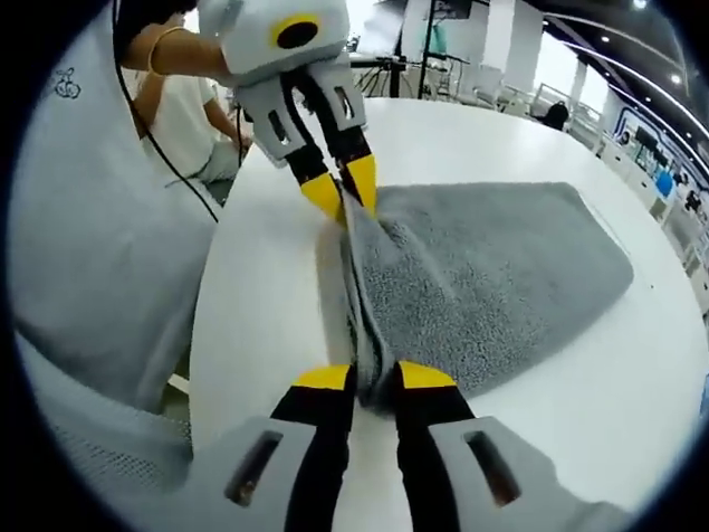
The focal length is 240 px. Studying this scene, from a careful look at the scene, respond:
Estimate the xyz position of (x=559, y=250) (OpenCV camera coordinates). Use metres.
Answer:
(0.195, -0.013, 0.162)

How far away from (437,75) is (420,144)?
2080 mm

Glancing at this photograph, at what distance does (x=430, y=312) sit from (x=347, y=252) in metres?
0.077

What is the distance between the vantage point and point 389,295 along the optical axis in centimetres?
14.8

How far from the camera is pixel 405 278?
154 millimetres

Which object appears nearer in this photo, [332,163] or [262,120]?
[262,120]

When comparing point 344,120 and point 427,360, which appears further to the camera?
point 344,120

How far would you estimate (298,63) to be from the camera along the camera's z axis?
0.106 metres

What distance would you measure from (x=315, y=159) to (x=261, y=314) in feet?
0.369

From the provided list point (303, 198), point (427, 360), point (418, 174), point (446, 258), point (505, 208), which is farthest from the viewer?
point (418, 174)

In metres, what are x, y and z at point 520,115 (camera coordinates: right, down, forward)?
(2.027, -1.847, 1.923)

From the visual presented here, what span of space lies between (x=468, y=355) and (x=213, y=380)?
0.162 meters

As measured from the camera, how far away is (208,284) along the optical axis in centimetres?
17.1

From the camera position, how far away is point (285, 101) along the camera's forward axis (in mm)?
126

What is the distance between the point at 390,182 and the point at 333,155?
0.107m

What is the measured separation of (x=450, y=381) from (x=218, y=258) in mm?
199

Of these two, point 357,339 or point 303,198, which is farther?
point 303,198

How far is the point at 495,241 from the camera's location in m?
0.174

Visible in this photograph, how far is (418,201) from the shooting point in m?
0.201

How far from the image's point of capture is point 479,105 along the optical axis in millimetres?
2103

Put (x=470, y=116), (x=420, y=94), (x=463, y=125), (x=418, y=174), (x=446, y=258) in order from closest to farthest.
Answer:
(x=446, y=258), (x=418, y=174), (x=463, y=125), (x=470, y=116), (x=420, y=94)

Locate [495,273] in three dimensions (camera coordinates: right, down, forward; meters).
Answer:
(0.104, 0.006, 0.154)

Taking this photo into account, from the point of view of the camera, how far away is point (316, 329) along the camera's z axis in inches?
5.86
